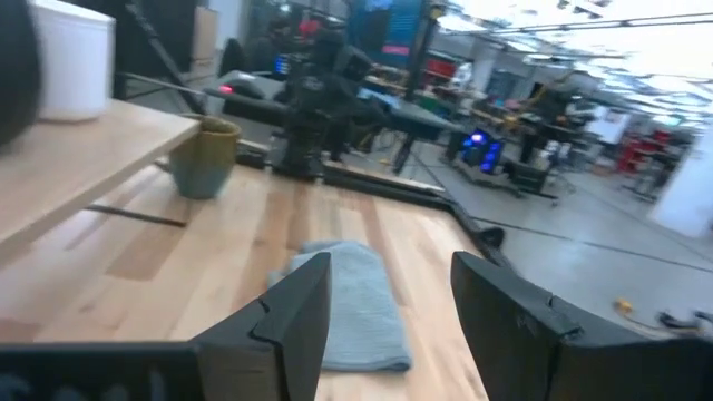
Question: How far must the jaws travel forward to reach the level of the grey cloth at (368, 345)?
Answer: 0.190 m

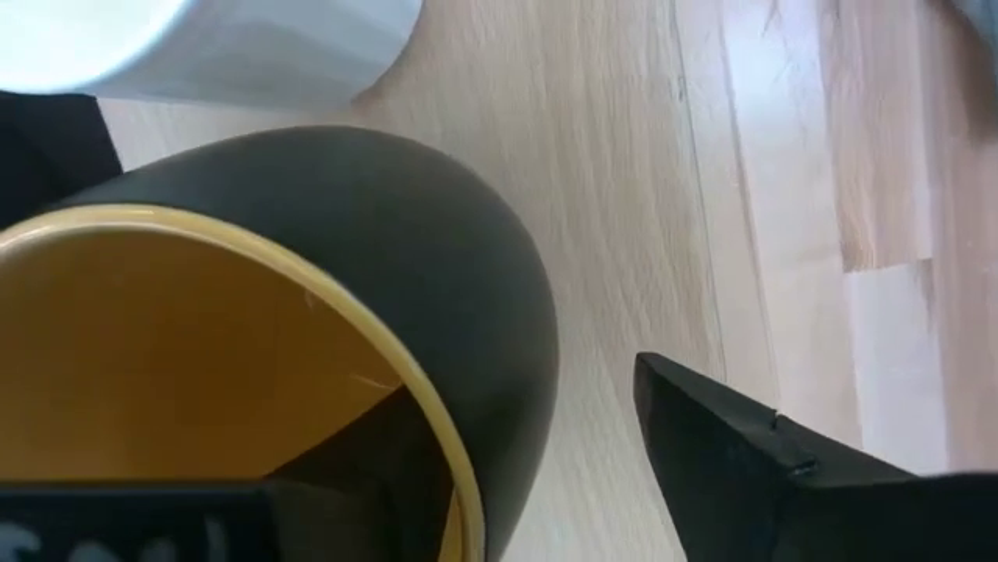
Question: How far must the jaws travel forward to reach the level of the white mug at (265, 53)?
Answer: 0.015 m

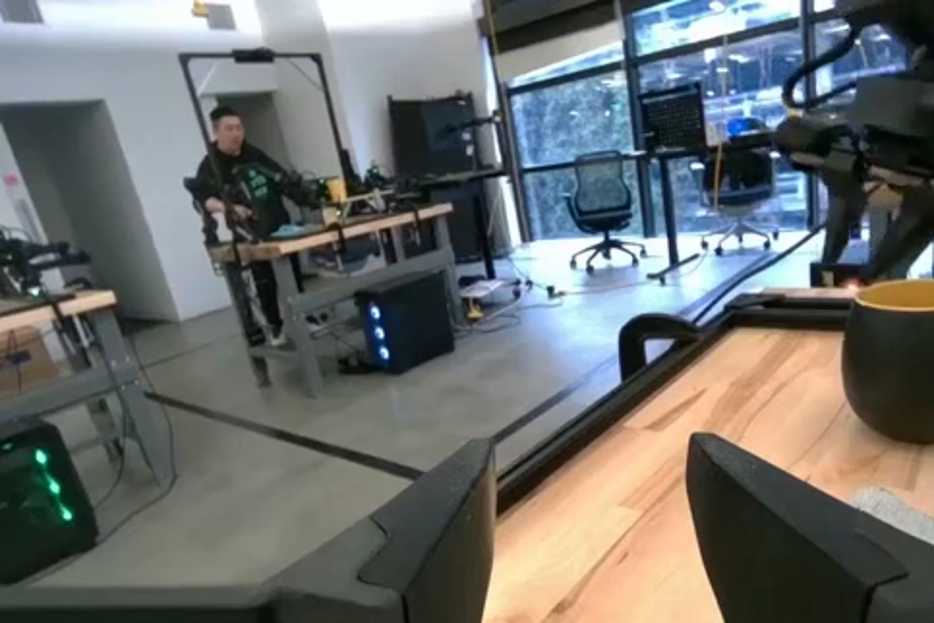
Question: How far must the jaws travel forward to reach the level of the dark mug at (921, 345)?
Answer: 0.308 m

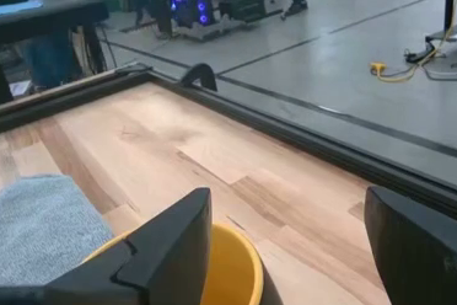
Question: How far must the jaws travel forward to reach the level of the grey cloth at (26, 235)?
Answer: 0.199 m

